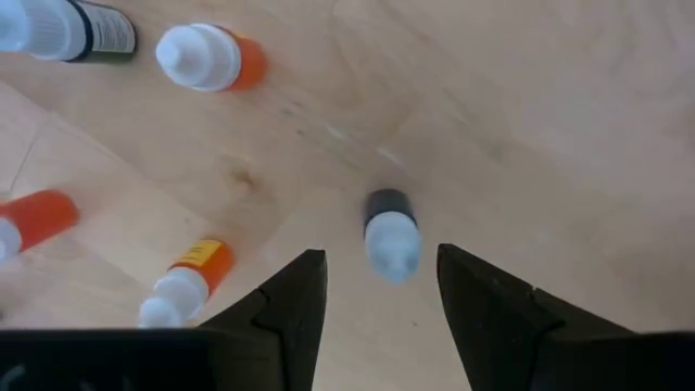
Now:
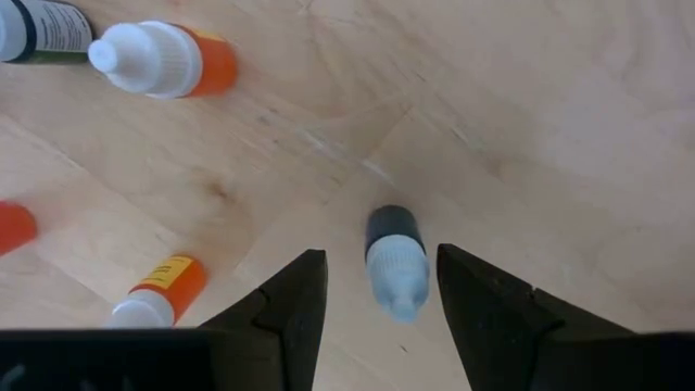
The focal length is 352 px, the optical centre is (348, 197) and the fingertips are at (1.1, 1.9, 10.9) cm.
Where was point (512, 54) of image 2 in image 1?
[510, 51]
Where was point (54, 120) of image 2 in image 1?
[98, 114]
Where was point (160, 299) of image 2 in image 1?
[196, 275]
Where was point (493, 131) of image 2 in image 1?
[493, 120]
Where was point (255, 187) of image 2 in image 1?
[280, 174]
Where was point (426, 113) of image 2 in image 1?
[433, 104]
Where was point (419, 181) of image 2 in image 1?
[427, 167]
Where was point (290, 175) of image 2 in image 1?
[311, 163]
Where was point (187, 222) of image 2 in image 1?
[215, 207]
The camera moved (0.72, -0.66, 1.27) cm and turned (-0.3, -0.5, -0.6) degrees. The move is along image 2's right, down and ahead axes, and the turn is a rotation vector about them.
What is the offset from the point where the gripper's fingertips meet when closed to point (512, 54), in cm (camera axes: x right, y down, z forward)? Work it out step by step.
Match in image 1: (510, 51)
Lens distortion: small
Corrected for the turn = (510, 51) rotated by (0.3, 0.5, 0.6) degrees = (516, 50)
Shift in x = 516 − 512 = 4 px, too small to triangulate
Depth ≈ 10.5 cm
Right of the camera = (x − centre x) × depth / focal length = (512 − 348) × 10.5 / 352 = 4.9 cm
Down from the camera = (y − centre y) × depth / focal length = (54 − 197) × 10.5 / 352 = -4.3 cm
Offset = (right, down, depth) − fingertips = (4.9, -4.3, 10.5) − (1.1, 1.9, 10.9) = (3.8, -6.2, -0.4) cm
Between the fingers? no
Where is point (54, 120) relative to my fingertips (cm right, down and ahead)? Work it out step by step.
Match in image 1: (98, 114)
Lens distortion: small
Corrected for the turn = (98, 114) rotated by (0.3, 0.5, 0.6) degrees = (103, 110)
Shift in x = 103 − 54 = 49 px
Pixels from centre = 103 − 348 = -245 px
Depth = (focal length × move right − pixels from centre × move ahead) / shift = (352 × 0.72 − (-245) × 1.27) / 49 = (253.44 − (-311.15)) / 49 = 564.59 / 49 = 11.5 cm
Right of the camera = (x − centre x) × depth / focal length = (54 − 348) × 11.5 / 352 = -9.6 cm
Down from the camera = (y − centre y) × depth / focal length = (120 − 197) × 11.5 / 352 = -2.5 cm
Offset = (right, down, depth) − fingertips = (-9.6, -2.5, 11.5) − (1.1, 1.9, 10.9) = (-10.7, -4.4, 0.6) cm
Between the fingers? no
